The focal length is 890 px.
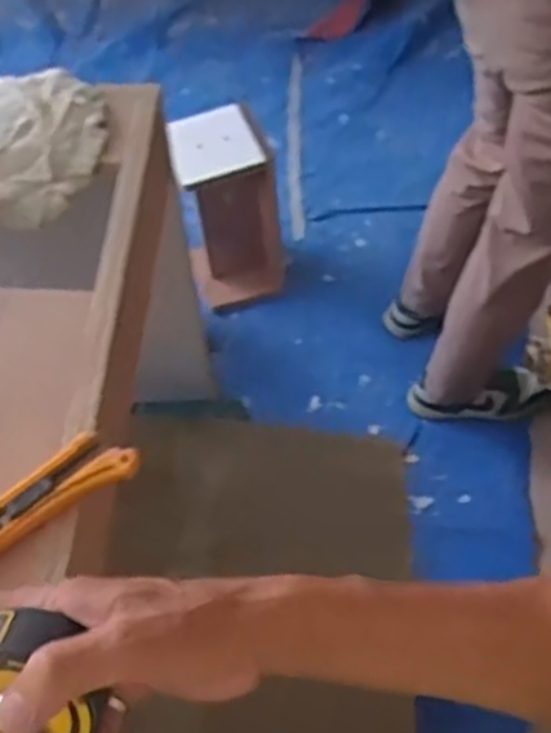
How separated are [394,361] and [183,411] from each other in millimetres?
937

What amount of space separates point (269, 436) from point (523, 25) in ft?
1.73

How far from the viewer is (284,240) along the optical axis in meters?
2.01

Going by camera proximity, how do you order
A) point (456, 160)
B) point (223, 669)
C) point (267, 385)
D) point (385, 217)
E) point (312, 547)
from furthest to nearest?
1. point (385, 217)
2. point (267, 385)
3. point (456, 160)
4. point (312, 547)
5. point (223, 669)

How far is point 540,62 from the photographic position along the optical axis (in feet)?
3.36

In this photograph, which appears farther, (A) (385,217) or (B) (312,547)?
(A) (385,217)

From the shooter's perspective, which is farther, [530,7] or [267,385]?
[267,385]

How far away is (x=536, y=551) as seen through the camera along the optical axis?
5.233 ft

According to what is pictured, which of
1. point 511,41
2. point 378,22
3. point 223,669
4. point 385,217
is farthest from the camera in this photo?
point 378,22

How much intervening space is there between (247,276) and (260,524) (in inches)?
43.28

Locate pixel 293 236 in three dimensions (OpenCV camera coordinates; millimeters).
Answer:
(41, -287, 2035)

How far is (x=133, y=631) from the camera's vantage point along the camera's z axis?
334mm

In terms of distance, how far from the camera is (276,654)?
378 millimetres

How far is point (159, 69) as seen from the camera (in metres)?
2.70

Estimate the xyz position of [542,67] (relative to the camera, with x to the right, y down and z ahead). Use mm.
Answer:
(297, -330, 1027)

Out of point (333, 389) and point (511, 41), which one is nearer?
point (511, 41)

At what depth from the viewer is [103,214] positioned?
0.73m

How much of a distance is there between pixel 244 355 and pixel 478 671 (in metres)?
1.48

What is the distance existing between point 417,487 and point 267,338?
1.563ft

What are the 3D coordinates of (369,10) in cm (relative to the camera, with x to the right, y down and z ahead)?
(27.2, -102.0, 268.2)

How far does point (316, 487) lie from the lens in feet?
3.08

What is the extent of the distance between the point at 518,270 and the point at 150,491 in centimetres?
66.5

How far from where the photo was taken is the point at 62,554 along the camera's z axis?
1.770 ft
